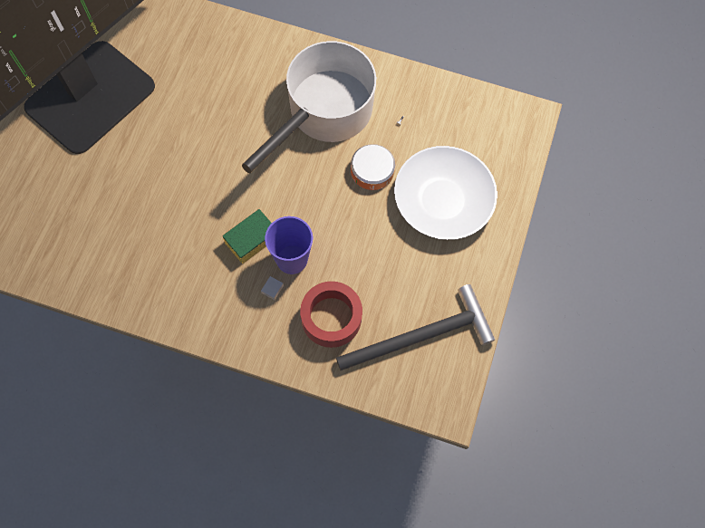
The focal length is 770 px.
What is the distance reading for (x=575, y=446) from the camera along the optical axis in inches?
82.44

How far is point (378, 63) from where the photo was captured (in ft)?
5.196

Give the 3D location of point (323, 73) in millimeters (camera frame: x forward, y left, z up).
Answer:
(1568, 60, 387)

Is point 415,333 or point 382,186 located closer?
point 415,333

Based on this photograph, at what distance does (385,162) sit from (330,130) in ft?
0.402

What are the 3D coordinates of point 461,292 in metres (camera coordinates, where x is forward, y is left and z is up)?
(1.397, -0.198, -0.051)

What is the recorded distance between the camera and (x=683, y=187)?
7.772 ft

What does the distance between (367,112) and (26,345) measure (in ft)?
4.150

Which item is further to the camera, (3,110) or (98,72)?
(98,72)

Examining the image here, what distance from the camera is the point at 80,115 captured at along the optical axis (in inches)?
59.66

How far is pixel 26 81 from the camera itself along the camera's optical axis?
1361 mm

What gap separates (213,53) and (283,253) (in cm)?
46.5

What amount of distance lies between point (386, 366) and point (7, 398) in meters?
1.255

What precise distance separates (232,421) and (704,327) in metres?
1.368

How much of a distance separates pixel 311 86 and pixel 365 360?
576mm

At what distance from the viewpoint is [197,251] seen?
1435 millimetres

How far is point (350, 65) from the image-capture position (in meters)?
1.540

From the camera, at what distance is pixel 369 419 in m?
2.106

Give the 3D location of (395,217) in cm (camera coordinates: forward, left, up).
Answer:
(146.7, -8.2, 8.8)

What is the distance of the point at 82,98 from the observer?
1.529m

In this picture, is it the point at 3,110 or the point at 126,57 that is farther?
the point at 126,57
